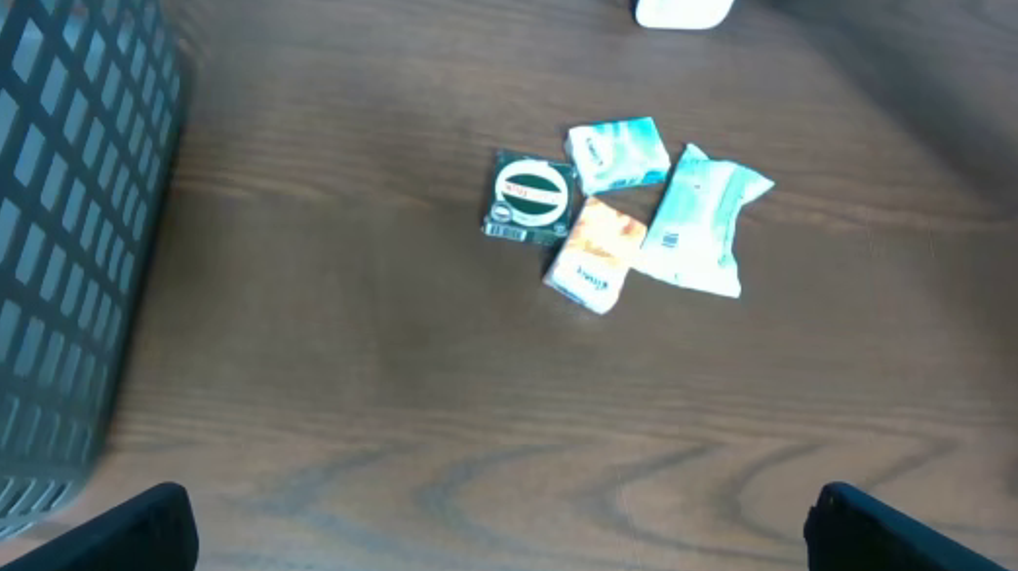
[INFO] the teal packet at x=619, y=152 width across: 7.3 centimetres.
[INFO] lens-to-teal packet at x=619, y=152 distance: 49.5 centimetres.
